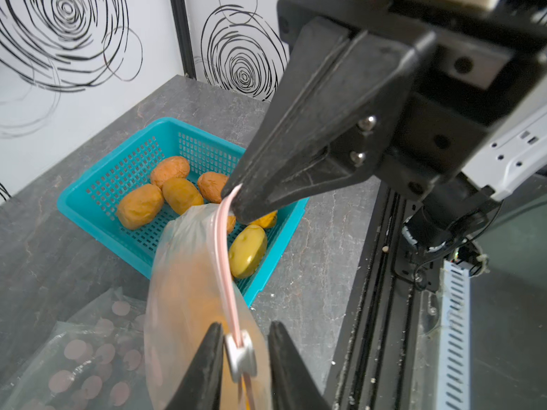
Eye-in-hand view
Query: What's the depth to the basket @ (x=115, y=166)? (Unit: mm)
Result: Roughly 405 millimeters
Query: Which sits in front relative to the camera, the point at (x=90, y=106) or the point at (x=479, y=71)?
Result: The point at (x=479, y=71)
Query: How far off is the point at (x=362, y=41) from whoever took this picture? (Unit: mm)
Result: Roughly 89 millimeters
Query: Which of the slider @ (x=240, y=356) and the point at (x=408, y=148) is the camera farther from?
Result: The point at (x=408, y=148)
Query: Please estimate how far the basket @ (x=115, y=166) lies from the slider @ (x=240, y=356). (Unit: mm)
Result: Roughly 443 millimeters
Query: Please report the distance between the lens and the point at (x=124, y=137). (Unit: mm)
Result: Roughly 584 millimeters
